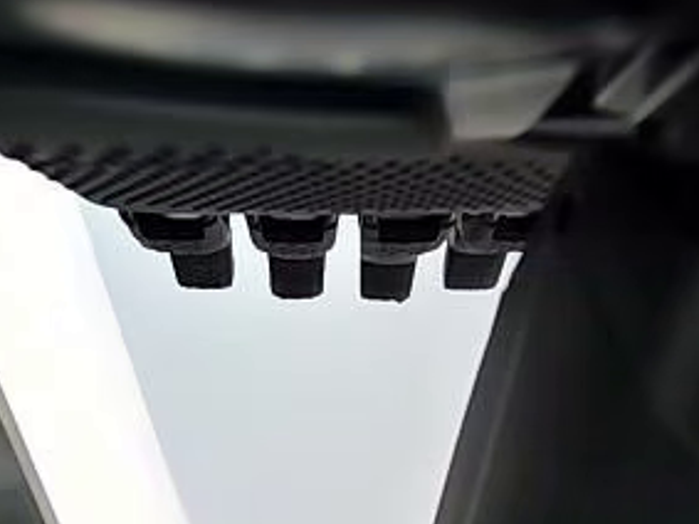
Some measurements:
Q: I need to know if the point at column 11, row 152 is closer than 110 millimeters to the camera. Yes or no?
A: Yes.
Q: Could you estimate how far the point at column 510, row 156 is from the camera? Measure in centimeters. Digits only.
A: 6.0
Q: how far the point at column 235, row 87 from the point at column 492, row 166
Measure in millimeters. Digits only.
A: 24
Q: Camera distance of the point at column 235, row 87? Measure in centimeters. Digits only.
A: 5.2
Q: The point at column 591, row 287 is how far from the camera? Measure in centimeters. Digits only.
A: 5.2
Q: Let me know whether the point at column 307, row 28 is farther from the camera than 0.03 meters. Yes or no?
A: Yes.
